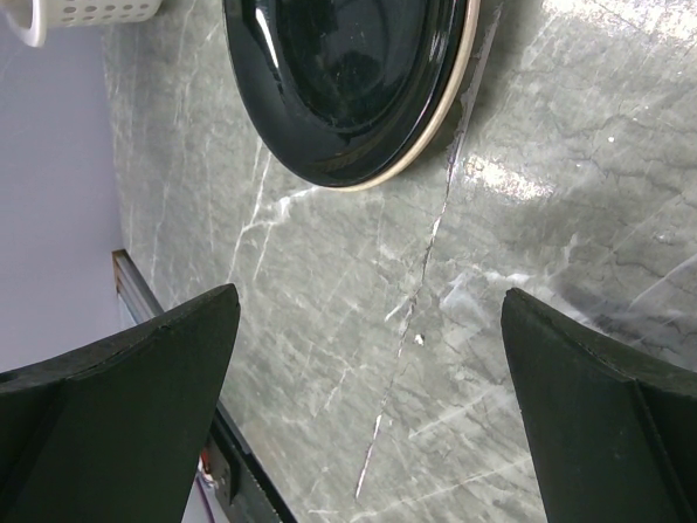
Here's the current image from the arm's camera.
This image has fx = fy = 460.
Would you say the tan plate at (395, 169) is less than 1 in from the gripper's fingertips?
1: No
2: Yes
1
Fingertips: closer than 1.8 in to the dark plate at (344, 46)?
1: Yes
2: No
2
